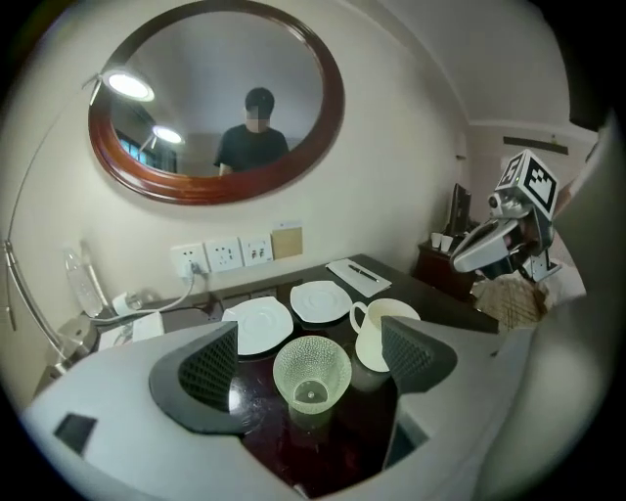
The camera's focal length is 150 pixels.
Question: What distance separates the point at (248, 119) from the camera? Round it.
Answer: 30 cm

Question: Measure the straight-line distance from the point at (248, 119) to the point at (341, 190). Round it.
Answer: 37 cm

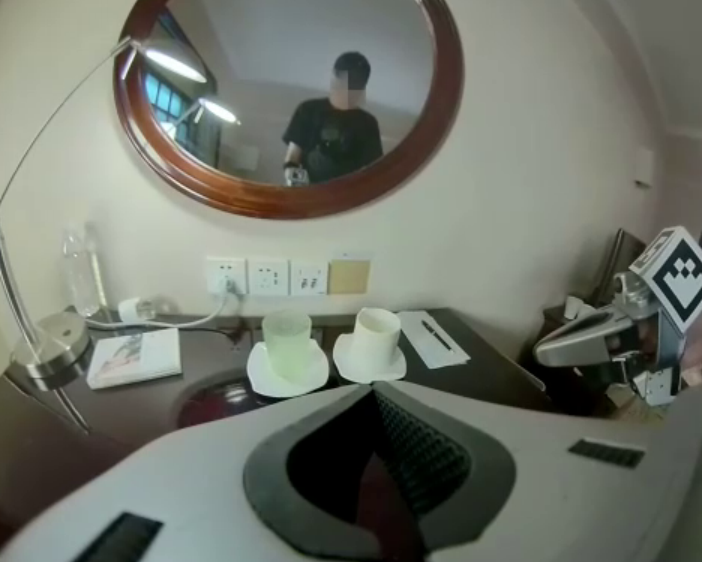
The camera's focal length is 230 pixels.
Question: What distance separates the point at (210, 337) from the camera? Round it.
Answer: 44 cm

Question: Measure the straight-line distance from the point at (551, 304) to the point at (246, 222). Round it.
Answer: 138 cm

